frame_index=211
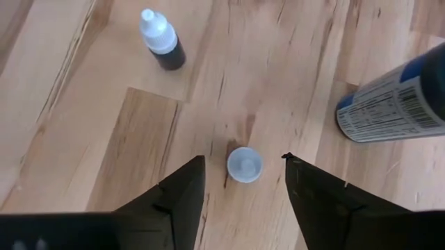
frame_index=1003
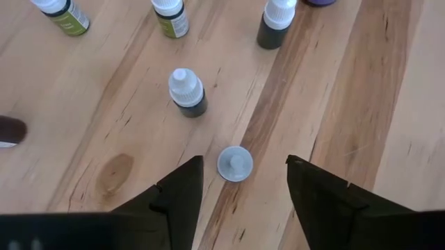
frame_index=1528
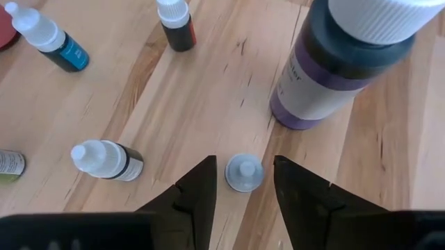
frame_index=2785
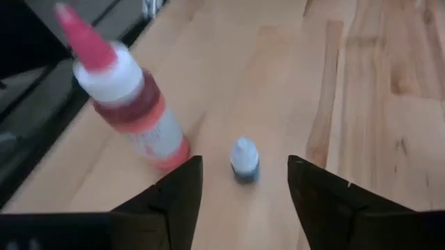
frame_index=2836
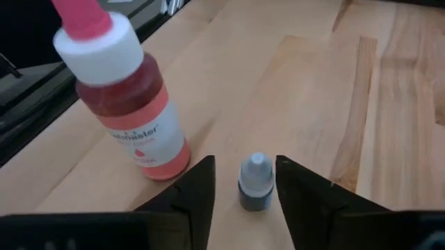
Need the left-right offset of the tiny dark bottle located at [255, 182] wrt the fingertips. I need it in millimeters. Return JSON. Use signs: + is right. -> {"right_mm": 3}
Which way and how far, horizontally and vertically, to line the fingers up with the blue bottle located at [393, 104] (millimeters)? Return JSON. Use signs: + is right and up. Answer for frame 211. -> {"right_mm": 61, "up_mm": 31}
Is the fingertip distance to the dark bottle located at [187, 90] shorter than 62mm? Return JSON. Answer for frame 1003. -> {"value": true}
